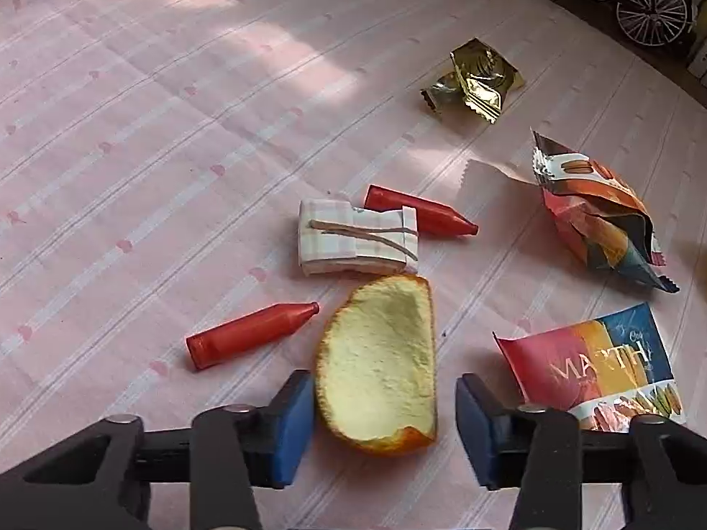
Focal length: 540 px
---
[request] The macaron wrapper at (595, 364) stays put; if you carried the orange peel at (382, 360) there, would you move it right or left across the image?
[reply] Right.
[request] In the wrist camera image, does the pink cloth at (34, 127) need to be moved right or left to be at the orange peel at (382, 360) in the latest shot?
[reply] Right.
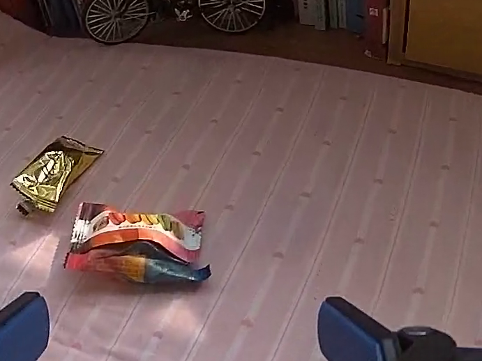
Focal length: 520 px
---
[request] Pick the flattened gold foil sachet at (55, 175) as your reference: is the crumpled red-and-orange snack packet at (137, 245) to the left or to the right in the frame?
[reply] Right.
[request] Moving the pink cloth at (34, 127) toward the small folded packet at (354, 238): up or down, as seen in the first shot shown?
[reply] Down.
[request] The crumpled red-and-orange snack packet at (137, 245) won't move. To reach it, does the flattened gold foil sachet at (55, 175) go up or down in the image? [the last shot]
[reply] Down.
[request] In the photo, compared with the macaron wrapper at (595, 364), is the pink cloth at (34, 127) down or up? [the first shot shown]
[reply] Up.
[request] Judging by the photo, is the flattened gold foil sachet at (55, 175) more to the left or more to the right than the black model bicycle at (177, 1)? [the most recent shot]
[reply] Left.
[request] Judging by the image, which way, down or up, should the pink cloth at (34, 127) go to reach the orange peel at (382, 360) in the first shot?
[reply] Down.
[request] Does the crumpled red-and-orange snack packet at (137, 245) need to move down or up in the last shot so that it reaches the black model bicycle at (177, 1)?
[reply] Up.
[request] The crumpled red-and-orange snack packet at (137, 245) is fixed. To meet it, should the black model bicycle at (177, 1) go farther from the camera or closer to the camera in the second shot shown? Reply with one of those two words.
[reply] Closer.
